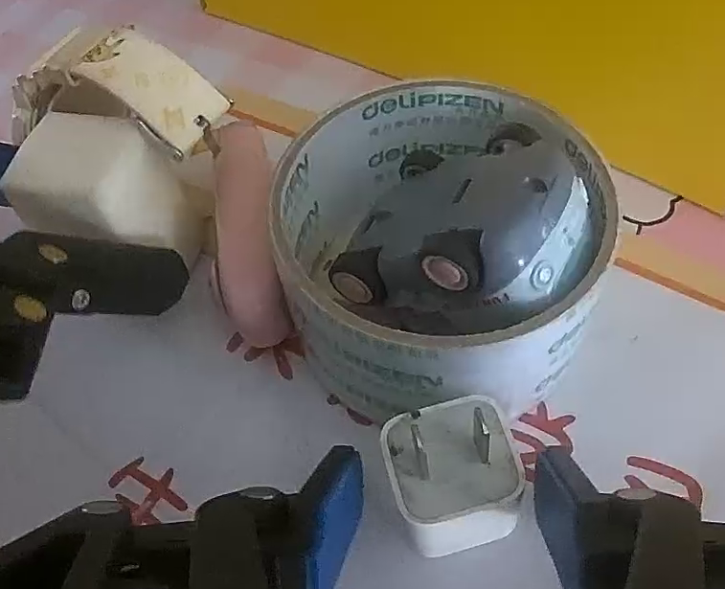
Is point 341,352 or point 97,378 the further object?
point 97,378

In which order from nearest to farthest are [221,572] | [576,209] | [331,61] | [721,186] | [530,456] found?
[221,572] → [576,209] → [530,456] → [721,186] → [331,61]

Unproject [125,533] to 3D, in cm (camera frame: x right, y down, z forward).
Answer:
(-3.1, 3.0, 8.5)

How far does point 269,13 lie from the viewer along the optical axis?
27.1 cm

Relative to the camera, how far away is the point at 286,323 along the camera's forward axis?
0.608 feet

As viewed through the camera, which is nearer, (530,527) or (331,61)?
(530,527)

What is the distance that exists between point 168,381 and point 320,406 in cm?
4.5

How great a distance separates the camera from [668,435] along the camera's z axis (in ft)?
0.547

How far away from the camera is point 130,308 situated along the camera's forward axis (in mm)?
172

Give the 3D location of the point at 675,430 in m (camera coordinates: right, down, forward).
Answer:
(0.079, 0.035, 0.167)

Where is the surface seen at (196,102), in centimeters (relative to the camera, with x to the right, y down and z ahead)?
(-4.4, -5.0, 18.1)

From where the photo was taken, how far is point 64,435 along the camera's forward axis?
189 millimetres

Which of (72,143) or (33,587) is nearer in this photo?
(33,587)

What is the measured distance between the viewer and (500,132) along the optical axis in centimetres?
17.2

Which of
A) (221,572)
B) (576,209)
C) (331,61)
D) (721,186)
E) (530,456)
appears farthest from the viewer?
(331,61)

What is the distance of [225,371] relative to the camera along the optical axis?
0.195 m

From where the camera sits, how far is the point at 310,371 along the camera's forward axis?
0.627ft

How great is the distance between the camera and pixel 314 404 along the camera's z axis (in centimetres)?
18.6

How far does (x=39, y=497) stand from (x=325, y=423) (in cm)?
8.4

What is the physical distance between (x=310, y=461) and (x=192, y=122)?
3.62 inches

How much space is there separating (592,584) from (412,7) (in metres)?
0.188

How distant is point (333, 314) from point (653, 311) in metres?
0.096
